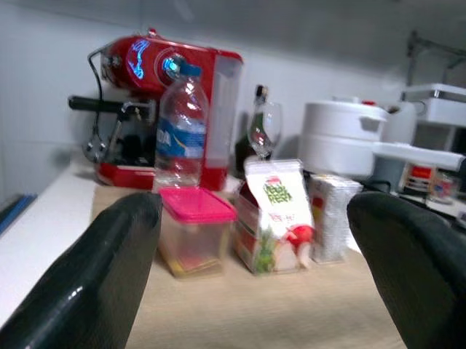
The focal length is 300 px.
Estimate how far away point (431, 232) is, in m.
0.067
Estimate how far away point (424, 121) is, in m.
0.865
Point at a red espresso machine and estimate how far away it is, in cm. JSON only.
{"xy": [140, 65], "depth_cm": 48.1}
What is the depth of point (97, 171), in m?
0.537
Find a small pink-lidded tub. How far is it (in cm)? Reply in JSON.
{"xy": [198, 218], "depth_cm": 25.3}
